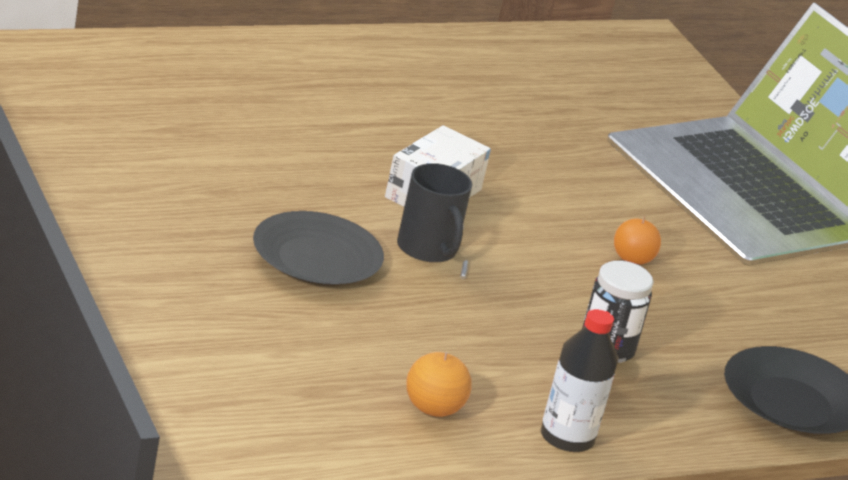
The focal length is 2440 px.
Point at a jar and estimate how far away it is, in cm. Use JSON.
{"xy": [623, 302], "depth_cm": 294.1}
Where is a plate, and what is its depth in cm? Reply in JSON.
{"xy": [790, 388], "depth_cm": 301.4}
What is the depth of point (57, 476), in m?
2.759
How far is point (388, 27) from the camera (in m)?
3.649
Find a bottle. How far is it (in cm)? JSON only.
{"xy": [581, 386], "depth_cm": 277.1}
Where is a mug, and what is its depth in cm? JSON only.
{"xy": [434, 212], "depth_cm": 307.2}
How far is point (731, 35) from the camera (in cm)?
577.4
